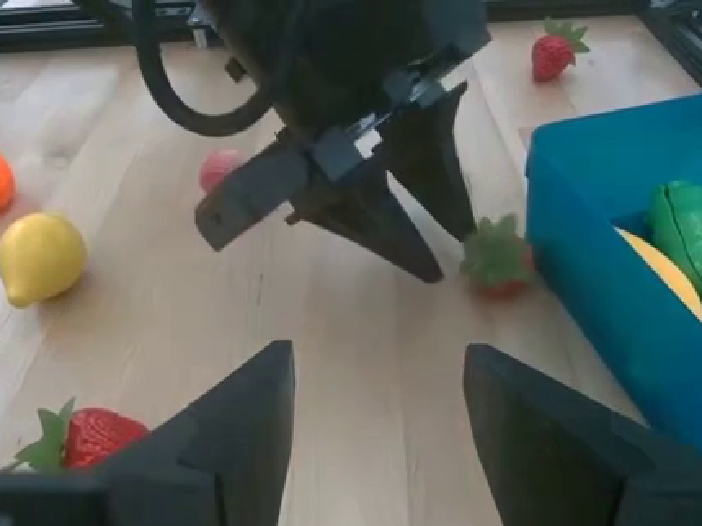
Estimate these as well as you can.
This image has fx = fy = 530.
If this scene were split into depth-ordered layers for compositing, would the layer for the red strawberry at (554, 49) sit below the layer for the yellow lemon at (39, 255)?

Yes.

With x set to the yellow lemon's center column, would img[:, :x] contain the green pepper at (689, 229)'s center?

No.

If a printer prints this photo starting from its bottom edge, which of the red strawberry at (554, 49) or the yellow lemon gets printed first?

The yellow lemon.

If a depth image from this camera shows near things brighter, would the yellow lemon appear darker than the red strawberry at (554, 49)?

No.

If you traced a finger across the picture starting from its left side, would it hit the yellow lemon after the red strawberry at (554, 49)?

No.

